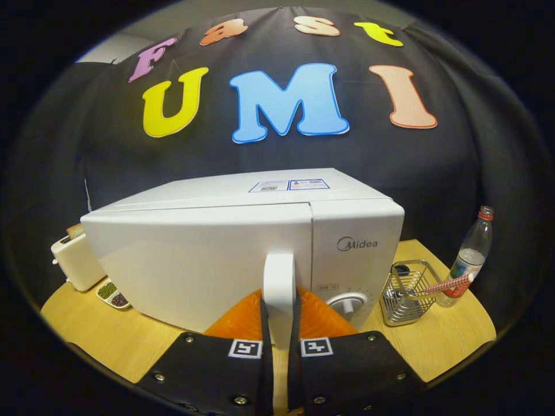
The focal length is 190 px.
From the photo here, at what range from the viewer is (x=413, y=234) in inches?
17.63

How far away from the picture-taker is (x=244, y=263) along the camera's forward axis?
130 millimetres

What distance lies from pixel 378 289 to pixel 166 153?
0.713 metres

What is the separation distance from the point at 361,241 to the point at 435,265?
37.9cm

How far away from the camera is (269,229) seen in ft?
0.392

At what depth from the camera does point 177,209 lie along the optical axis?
0.143 m

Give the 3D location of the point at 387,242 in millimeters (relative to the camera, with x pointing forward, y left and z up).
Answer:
(118, -79, -28)

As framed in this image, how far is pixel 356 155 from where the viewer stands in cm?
45.8

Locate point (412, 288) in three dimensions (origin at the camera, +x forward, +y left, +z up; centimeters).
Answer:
(24.4, -24.1, -16.1)

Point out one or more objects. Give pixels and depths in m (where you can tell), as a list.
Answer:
- wooden table (119, 341)
- white microwave (229, 248): 0.127 m

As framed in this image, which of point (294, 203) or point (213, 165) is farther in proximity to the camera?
point (213, 165)

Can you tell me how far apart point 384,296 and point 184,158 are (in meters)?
0.690

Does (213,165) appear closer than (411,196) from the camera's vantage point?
No

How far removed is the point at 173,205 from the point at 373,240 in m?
0.171

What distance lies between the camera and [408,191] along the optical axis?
1.401ft

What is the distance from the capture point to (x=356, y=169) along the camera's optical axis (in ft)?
1.529

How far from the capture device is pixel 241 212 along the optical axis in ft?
0.415

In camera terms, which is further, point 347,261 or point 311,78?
point 311,78
